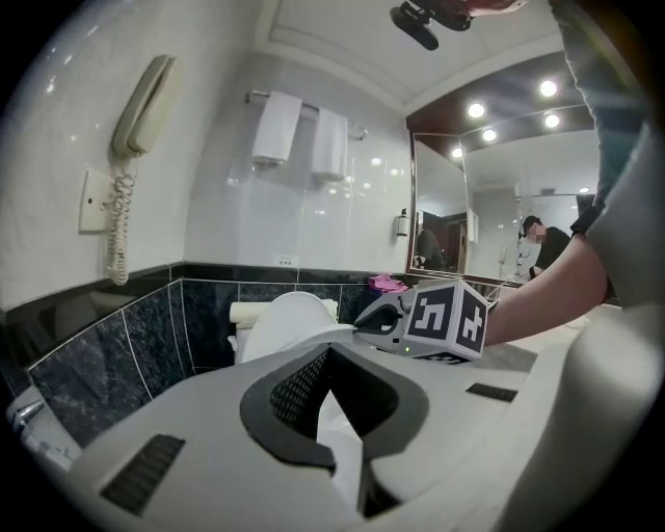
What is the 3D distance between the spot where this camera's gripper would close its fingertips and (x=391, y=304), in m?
0.15

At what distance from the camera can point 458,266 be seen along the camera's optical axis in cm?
85.5

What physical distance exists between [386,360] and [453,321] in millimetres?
79

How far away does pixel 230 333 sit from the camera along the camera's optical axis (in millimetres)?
560

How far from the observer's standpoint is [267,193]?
0.57 meters

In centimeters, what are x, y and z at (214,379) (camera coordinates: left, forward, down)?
(5.3, 5.2, 5.4)

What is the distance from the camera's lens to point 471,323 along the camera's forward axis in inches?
4.45

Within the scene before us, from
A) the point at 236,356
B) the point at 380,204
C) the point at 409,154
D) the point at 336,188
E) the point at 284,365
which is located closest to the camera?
the point at 284,365

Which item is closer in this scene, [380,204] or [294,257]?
[294,257]

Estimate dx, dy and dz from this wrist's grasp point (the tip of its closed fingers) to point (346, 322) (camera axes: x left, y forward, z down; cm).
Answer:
(-8.0, 70.1, 26.5)

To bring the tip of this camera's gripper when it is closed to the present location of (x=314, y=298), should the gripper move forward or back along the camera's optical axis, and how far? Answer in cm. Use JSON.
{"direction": "forward", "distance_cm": 39.5}

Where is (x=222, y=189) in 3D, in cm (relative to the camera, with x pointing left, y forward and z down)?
(41.0, 49.8, -28.3)

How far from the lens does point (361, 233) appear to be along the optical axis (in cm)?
78.9

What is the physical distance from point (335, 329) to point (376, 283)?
0.58 metres

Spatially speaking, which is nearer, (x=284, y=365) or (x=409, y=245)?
(x=284, y=365)

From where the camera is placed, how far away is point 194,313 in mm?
492

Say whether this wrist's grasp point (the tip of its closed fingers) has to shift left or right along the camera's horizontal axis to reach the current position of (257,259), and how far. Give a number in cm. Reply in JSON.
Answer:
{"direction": "left", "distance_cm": 29.7}

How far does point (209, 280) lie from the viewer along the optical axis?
0.51 m

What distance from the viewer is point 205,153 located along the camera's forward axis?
44.1 cm

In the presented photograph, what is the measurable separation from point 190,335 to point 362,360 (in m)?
0.76

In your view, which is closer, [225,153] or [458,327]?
[458,327]

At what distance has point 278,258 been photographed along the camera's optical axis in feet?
2.05

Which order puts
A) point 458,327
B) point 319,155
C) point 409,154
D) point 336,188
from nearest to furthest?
point 458,327 < point 319,155 < point 336,188 < point 409,154

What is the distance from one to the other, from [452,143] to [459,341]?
4.707 ft

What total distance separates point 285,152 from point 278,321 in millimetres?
588

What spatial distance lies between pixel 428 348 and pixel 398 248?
0.89 metres

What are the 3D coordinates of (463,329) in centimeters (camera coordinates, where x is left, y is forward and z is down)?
(-11.9, 10.8, 5.9)
